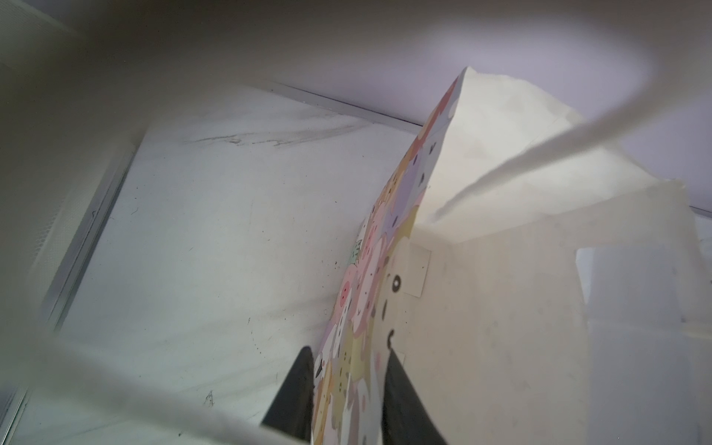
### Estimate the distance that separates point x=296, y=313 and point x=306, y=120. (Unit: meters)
0.267 m

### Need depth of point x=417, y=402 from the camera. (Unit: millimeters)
67 mm

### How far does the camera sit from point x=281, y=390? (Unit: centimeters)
7.2 cm

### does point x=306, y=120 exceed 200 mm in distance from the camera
yes

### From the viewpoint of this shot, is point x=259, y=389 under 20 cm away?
no

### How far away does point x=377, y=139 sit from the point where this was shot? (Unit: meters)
0.400 m

